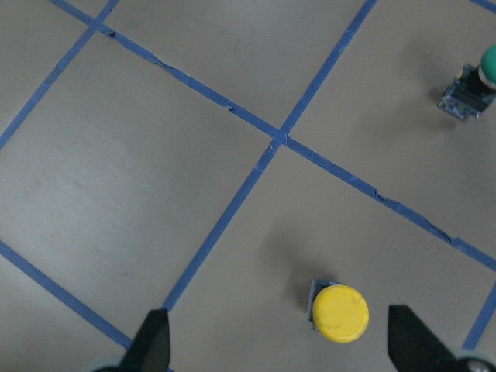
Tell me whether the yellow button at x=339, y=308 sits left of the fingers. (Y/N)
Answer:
N
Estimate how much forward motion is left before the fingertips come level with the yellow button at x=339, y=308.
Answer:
Still 3.5 in.
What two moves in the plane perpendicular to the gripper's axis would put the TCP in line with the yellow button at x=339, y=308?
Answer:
Go 2.0 in to the right and 1.4 in down.
